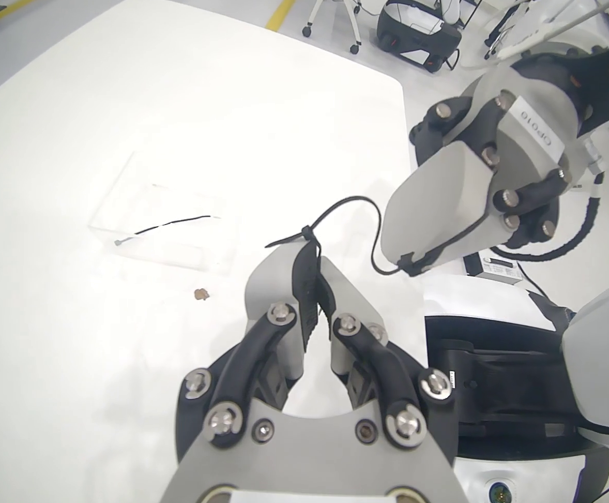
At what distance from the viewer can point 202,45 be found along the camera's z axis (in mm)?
422

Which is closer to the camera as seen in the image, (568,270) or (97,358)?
(97,358)

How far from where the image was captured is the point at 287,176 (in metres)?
0.331

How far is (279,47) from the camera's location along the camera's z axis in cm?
47.5

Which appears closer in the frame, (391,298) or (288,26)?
(391,298)

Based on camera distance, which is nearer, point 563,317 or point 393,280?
point 393,280

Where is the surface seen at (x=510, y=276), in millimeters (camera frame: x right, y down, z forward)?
(960, 117, 1083)

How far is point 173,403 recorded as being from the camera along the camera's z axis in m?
0.193

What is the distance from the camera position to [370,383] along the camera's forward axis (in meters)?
0.075

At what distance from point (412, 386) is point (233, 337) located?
19.0 centimetres

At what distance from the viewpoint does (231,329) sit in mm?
229

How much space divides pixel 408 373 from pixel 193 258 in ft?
0.761

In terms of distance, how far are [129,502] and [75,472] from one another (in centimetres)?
4.4

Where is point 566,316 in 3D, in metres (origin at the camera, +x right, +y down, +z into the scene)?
(0.770, 0.192, 0.643)

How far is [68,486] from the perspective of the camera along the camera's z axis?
0.153 m

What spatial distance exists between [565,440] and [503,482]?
0.318 meters

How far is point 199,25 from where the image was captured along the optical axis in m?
0.450

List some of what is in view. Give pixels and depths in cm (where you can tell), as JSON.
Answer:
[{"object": "desk", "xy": [81, 139], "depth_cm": 28.3}, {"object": "zip tie", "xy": [307, 233]}]
